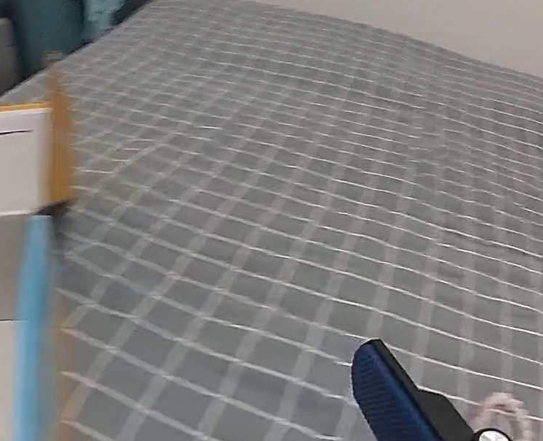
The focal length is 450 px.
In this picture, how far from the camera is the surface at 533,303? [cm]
46.5
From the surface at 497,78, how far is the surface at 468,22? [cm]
15.7
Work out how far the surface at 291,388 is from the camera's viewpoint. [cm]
34.3
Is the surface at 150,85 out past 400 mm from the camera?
yes
